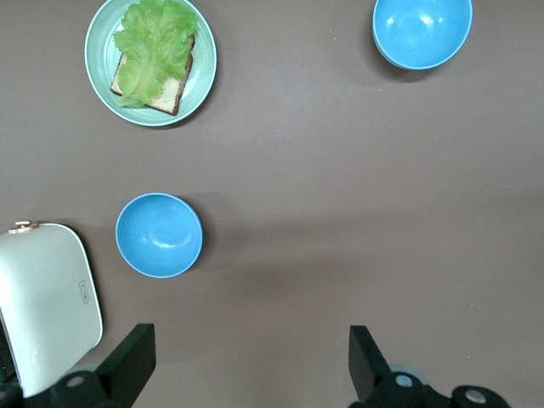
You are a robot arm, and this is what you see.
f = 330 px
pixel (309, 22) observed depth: 49.9 cm
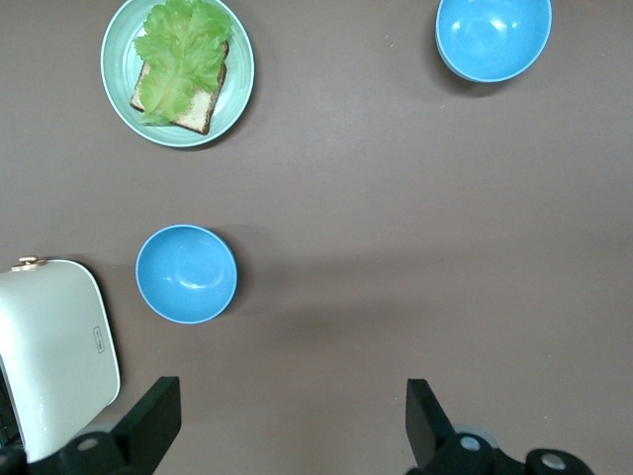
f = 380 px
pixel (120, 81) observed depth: 50.6 cm
